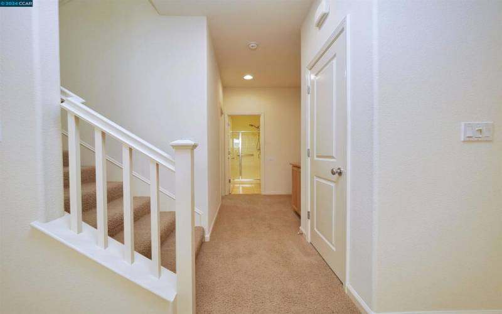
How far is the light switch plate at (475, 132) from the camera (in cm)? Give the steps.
Opposite edges: (461, 131), (492, 131)
Actual size ~ 17.9 cm
Apparent size = 492 - 461 = 31 px
Focal length ~ 220 px
Distance = focal length * actual size / apparent size = 220 * 17.9 / 31 = 127.0 cm
